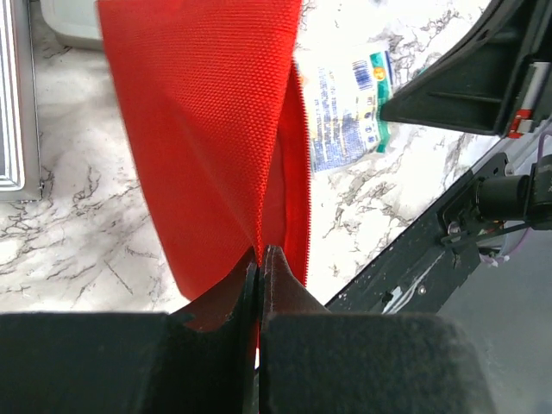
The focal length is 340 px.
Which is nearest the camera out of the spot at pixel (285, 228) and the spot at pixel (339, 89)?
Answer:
the spot at pixel (285, 228)
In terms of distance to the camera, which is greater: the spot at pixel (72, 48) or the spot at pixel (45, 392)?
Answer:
the spot at pixel (72, 48)
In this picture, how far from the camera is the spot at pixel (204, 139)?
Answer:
about 12.8 cm
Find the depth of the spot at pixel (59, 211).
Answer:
about 22.8 cm
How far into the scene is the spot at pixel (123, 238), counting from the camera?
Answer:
about 24.9 cm
